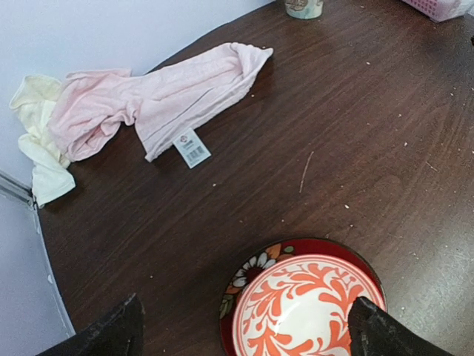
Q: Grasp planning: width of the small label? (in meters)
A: 0.032 meters
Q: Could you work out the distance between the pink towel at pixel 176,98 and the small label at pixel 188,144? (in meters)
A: 0.077 meters
